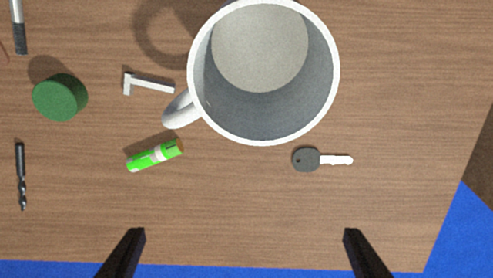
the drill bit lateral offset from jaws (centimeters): left 20
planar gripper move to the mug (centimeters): right 1 / up 1
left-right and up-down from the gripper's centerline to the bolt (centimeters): left 16 / up 4
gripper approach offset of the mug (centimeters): 16
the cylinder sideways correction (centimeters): left 14
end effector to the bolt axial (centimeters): 16
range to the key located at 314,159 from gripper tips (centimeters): 19
